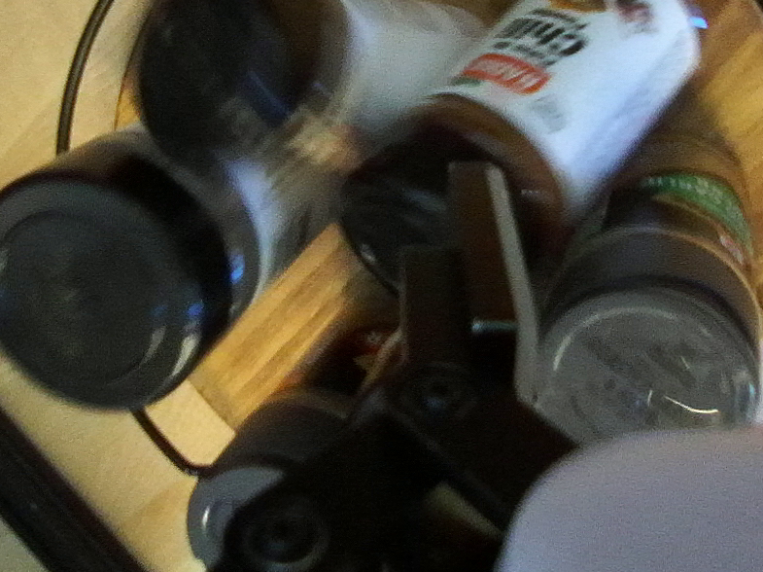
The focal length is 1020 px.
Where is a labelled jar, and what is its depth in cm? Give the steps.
Position in the image: (132, 247)
Opposite edges: (54, 161), (229, 324)
Size in pixels = sqrt((229 - 54)^2 + (324 - 161)^2) = 239 px
Actual size: about 5.0 cm
Distance = focal length * actual size / size in pixels = 1020 * 5.0 / 239 = 21.3 cm
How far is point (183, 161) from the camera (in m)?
0.220
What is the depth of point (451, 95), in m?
0.215
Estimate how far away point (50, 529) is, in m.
0.418
